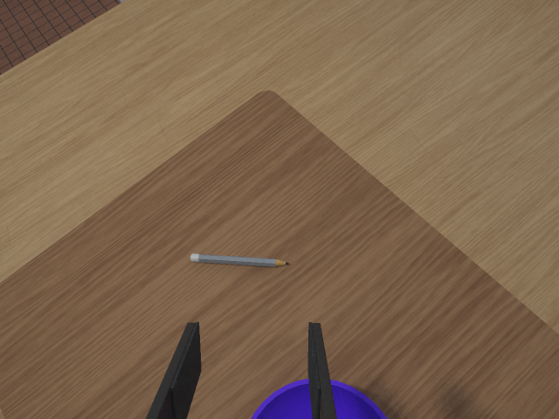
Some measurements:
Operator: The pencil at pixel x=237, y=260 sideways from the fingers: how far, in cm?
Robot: left by 2.7 cm
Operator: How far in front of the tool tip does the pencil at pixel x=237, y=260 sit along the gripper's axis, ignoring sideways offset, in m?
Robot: 0.193 m
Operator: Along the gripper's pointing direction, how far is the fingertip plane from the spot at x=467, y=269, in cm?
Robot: 16.9 cm
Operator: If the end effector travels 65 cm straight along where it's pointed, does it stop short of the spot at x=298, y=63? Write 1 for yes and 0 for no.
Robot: 0
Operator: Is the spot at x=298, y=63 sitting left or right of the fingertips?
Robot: right
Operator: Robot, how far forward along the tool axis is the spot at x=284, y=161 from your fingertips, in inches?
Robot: 10.2 in
